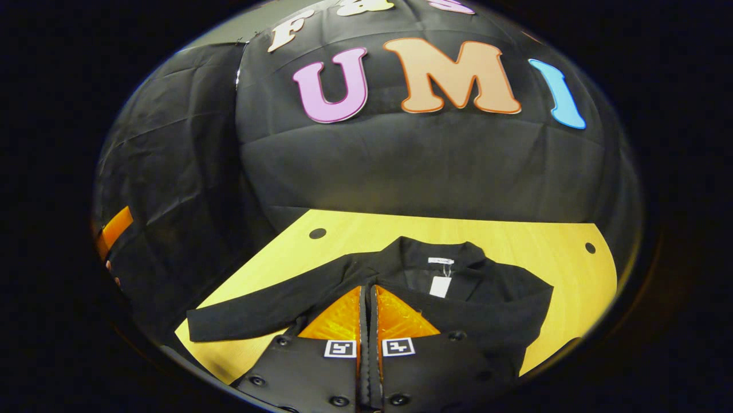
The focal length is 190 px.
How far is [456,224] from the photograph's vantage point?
0.505 m

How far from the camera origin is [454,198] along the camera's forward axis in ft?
1.740

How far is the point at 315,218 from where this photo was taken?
68.5 centimetres

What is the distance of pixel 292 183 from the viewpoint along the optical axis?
2.488 ft

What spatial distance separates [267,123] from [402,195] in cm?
66.8

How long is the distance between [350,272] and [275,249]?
282 millimetres

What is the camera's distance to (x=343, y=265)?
0.417 m

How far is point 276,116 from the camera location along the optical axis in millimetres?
598

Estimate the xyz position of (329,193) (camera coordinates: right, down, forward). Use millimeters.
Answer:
(-128, -138, 712)

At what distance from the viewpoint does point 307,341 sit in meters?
0.070

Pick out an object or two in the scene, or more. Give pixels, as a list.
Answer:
- table (544, 252)

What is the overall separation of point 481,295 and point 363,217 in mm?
456

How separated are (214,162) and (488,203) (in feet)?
3.814

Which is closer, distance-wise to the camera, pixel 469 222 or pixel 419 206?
pixel 469 222

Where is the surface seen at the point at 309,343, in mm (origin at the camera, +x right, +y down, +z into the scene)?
(-25, 62, 68)

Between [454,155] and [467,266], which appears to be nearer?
[467,266]

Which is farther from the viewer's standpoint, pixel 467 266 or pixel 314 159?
pixel 314 159

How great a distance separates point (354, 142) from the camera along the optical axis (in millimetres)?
562
